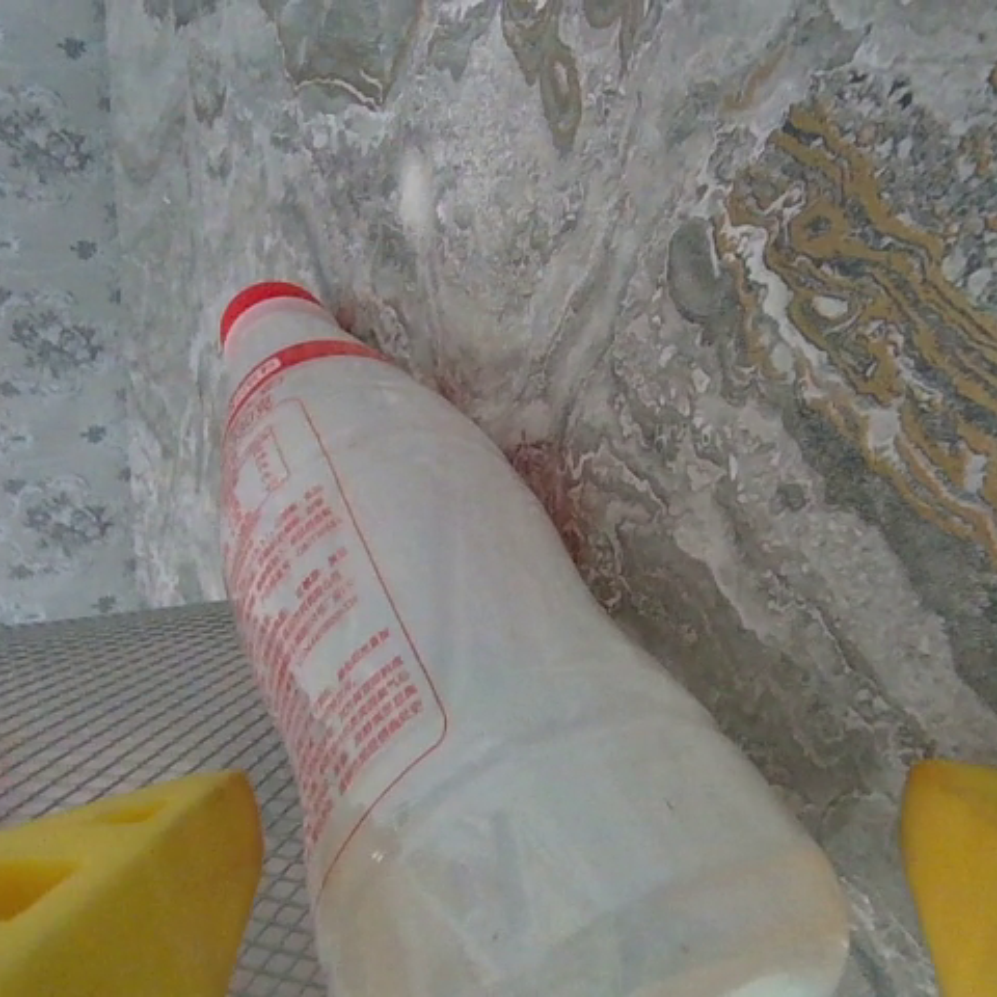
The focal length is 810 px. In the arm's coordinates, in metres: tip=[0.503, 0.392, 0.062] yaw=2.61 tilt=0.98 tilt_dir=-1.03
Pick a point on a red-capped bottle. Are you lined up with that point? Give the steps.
Red-capped bottle: pixel (466, 707)
Spot straight below the gripper: (581, 806)
Gap right in the picture ≈ -0.001 m
Gap up in the picture ≈ 0.014 m
Picture right, in the arm's axes = (cos(yaw), sin(yaw)) = (cos(2.61), sin(2.61)) = (-0.862, 0.507)
Picture up, in the arm's axes = (-sin(yaw), cos(yaw)) = (-0.507, -0.862)
Move = gap right * picture right + gap up * picture up = -0.001 * (-0.862, 0.507) + 0.014 * (-0.507, -0.862) = (-0.006, -0.013) m
Target = tip + move = (0.503, 0.392) + (-0.006, -0.013) = (0.497, 0.379) m
Length of the move = sqrt((-0.006)^2 + (-0.013)^2) = 0.014 m
Lined up (within 0.02 m)? 0.014 < 0.02, so yes
